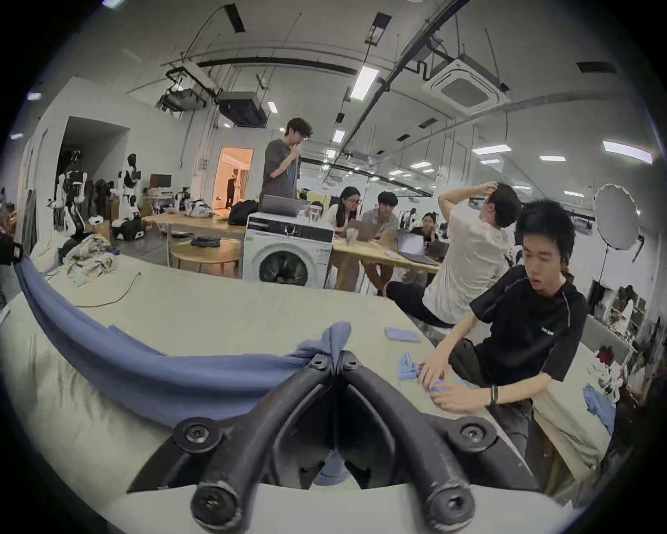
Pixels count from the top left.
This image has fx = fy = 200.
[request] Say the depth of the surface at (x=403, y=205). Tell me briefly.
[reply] The camera is 7.12 metres from the surface at (x=403, y=205).
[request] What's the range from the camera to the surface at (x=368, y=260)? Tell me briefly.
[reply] Approximately 1.31 metres.
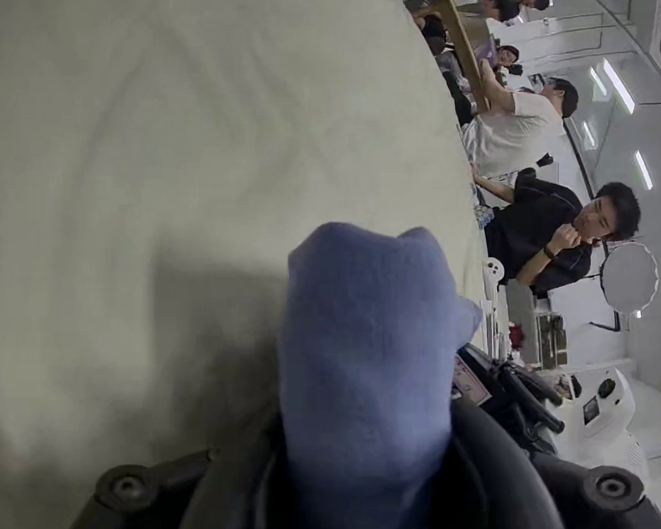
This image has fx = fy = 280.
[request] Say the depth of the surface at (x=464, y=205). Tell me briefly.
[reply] The camera is 0.58 metres from the surface at (x=464, y=205).
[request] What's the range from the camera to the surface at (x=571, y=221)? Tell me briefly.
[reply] Approximately 0.84 metres.
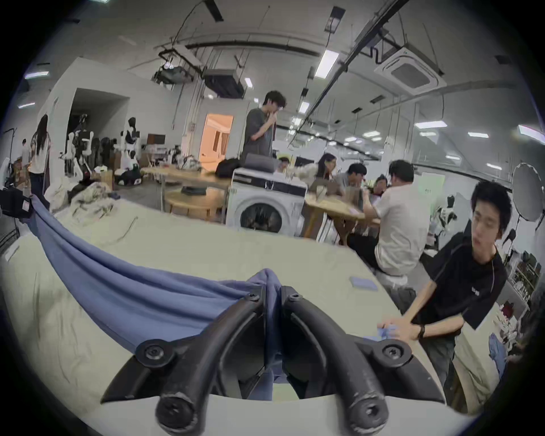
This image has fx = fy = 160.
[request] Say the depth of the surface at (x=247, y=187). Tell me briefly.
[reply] The camera is 1.21 metres from the surface at (x=247, y=187).
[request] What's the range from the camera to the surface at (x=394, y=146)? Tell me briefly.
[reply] Approximately 4.53 metres.
